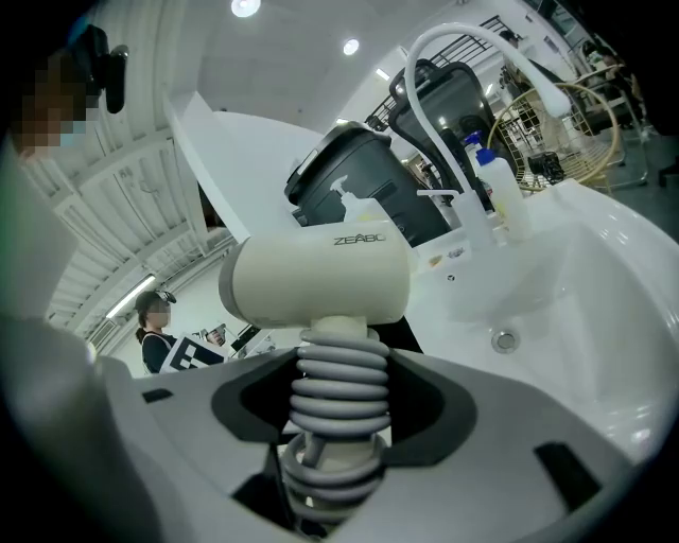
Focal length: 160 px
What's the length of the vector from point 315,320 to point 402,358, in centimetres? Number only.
5.9
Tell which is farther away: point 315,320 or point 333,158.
point 333,158
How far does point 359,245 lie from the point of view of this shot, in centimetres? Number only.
9.7
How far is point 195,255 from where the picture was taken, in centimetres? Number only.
274.7
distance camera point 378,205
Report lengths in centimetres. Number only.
37.2
